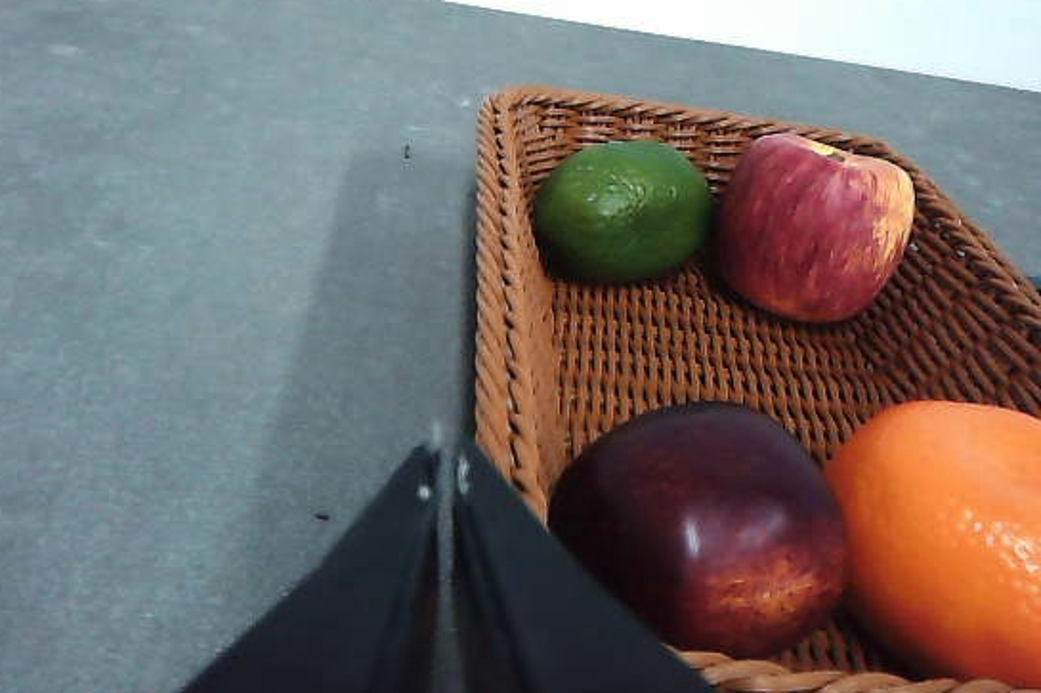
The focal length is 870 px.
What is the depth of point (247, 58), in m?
0.553
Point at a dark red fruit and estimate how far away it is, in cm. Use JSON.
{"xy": [701, 525], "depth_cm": 19.1}
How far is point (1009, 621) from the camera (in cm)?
19.5
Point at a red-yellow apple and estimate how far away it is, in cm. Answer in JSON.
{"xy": [812, 226], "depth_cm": 32.6}
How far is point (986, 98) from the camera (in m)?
0.713
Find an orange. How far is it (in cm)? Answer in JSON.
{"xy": [946, 537], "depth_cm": 20.6}
